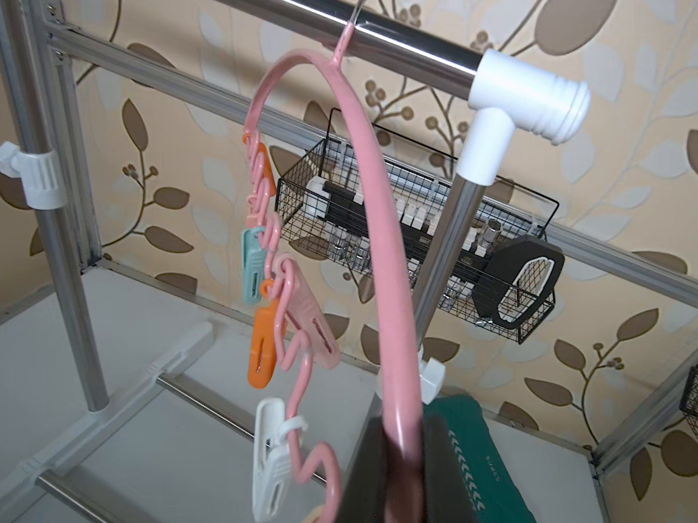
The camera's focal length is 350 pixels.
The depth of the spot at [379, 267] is 9 centimetres.
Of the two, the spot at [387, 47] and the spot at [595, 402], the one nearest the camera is the spot at [387, 47].
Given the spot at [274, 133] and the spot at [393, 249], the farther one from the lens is the spot at [274, 133].
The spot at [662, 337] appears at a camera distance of 53 centimetres.
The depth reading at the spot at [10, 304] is 76 centimetres.
